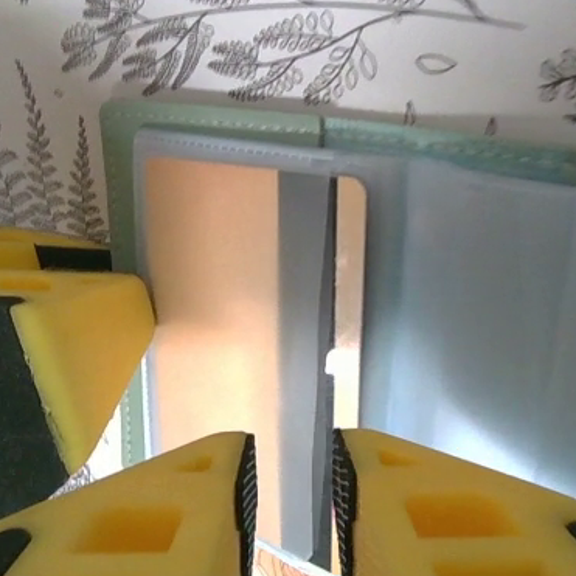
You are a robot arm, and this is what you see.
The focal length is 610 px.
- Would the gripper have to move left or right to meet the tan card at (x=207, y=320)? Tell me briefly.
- Compared with the jaws, the tan card at (x=207, y=320) is off to the left.
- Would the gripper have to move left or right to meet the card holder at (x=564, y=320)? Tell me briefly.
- Compared with the jaws, the card holder at (x=564, y=320) is off to the right.
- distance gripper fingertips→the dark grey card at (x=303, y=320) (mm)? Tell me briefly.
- From the end effector fingertips to the dark grey card at (x=303, y=320) it is 35 mm.
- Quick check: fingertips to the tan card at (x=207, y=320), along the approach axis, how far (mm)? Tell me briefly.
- The gripper's remaining advance to be level with the tan card at (x=207, y=320) is 47 mm.
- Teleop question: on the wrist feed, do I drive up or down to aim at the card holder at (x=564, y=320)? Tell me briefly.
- In the gripper's camera frame, the direction toward the card holder at (x=564, y=320) is up.
